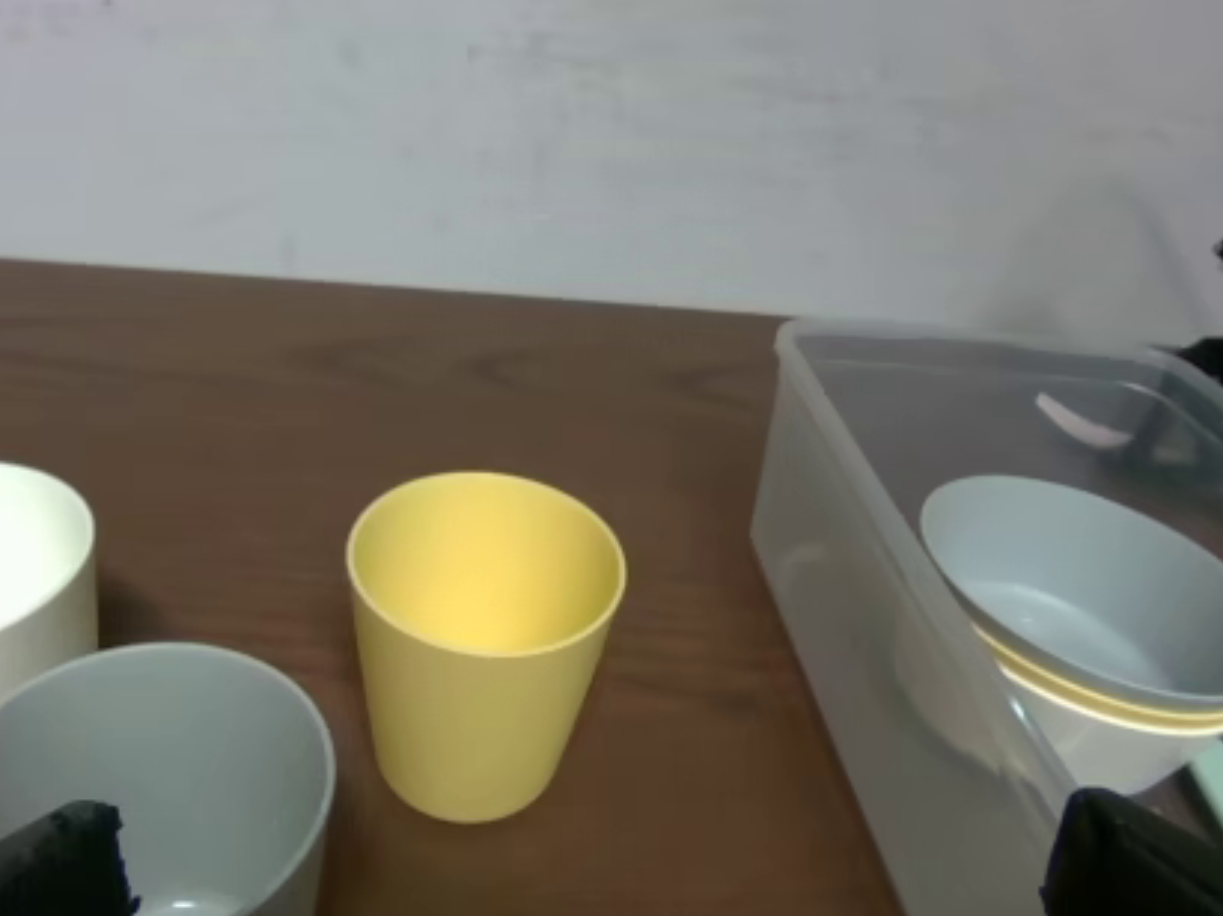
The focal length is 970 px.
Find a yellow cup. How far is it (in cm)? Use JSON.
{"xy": [486, 563], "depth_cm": 30.2}
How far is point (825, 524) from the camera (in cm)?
32.4
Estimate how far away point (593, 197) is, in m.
0.57
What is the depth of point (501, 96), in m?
0.54
